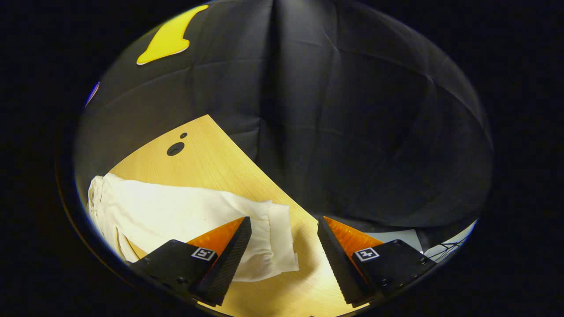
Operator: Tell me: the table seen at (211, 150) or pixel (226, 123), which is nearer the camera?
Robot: the table seen at (211, 150)
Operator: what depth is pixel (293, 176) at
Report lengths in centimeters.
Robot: 61.1 cm
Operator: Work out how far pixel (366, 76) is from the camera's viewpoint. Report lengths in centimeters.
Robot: 28.0 cm
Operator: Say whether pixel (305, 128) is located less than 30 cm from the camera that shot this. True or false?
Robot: false
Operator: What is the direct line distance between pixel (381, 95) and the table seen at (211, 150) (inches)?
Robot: 18.3 in
